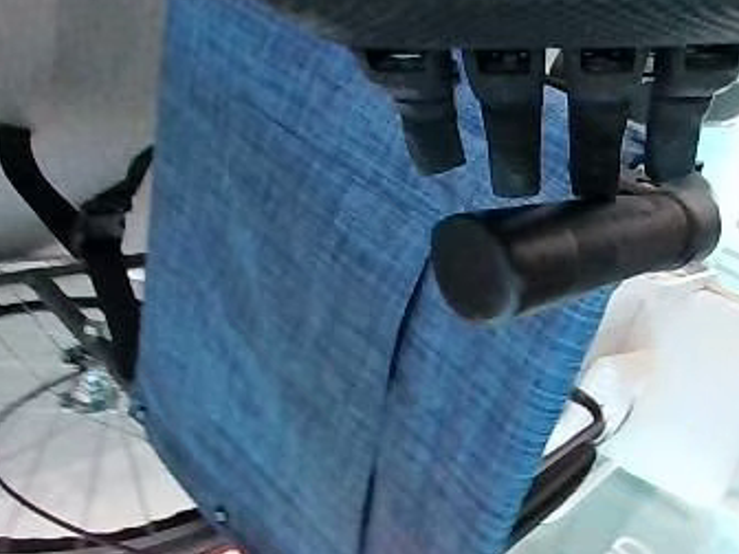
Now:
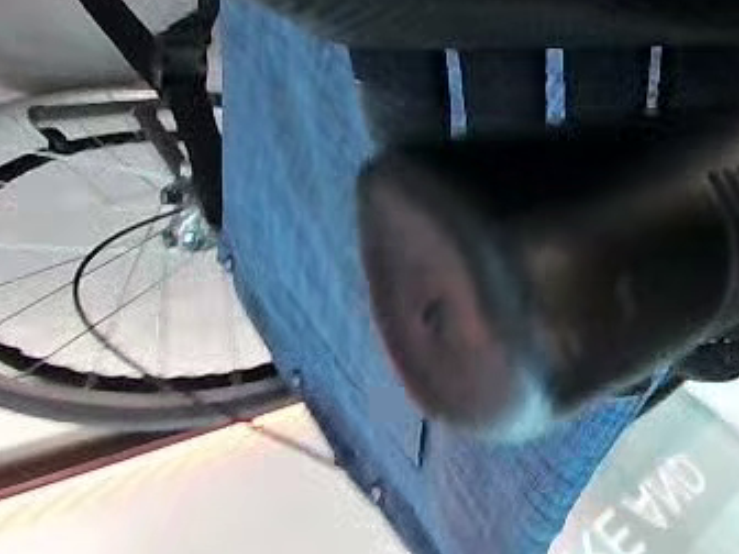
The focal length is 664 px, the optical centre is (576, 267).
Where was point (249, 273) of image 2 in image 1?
[170, 418]
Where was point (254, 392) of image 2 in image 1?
[182, 530]
